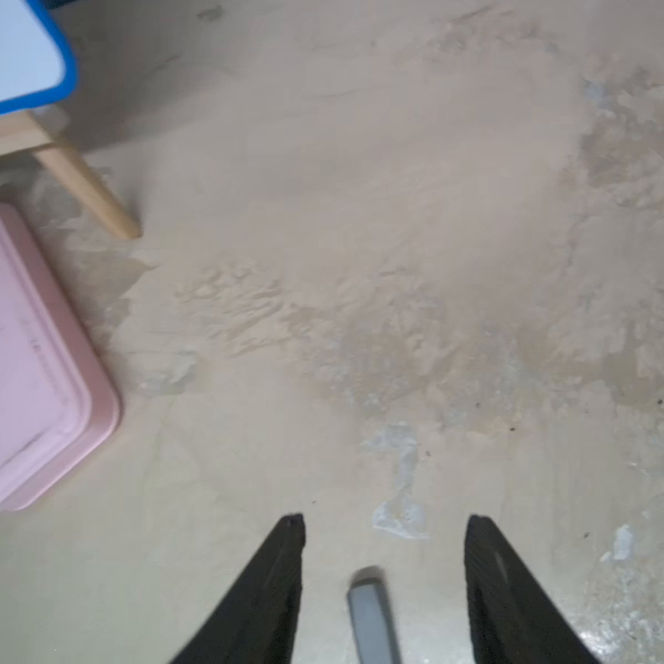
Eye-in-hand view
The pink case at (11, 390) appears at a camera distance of 21.9 centimetres.
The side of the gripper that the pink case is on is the left.
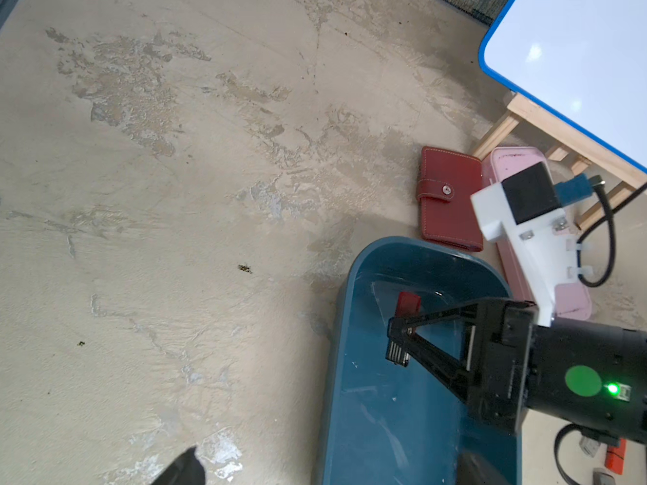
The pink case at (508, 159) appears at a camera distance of 38.0 centimetres.
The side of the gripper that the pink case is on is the right.
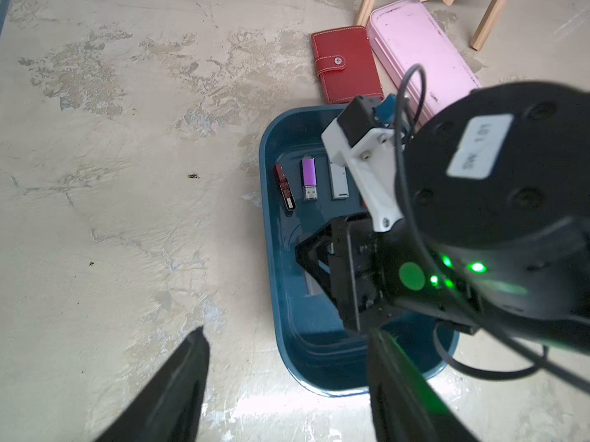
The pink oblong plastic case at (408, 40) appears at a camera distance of 36.1 centimetres.
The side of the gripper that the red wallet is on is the right.
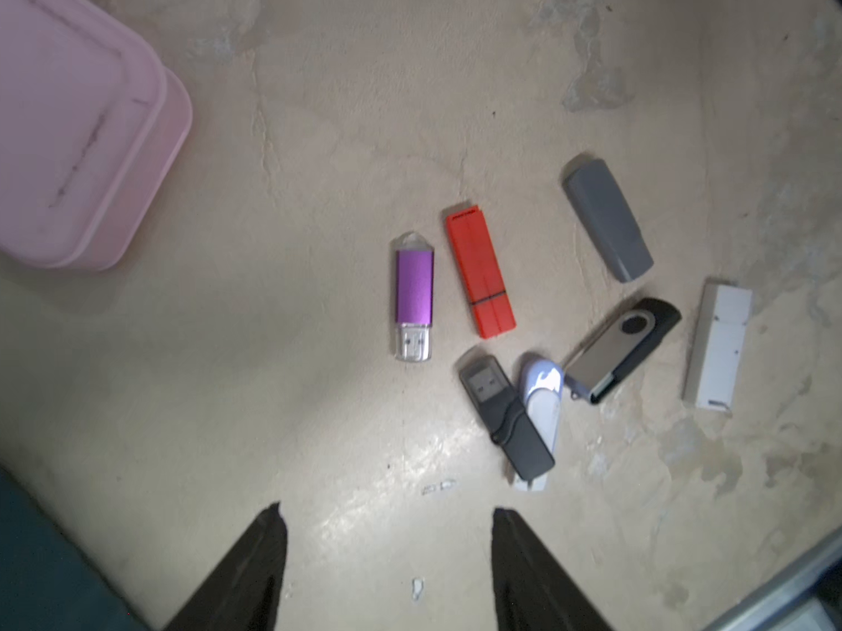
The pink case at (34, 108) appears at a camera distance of 12.5 centimetres.
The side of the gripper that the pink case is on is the left.
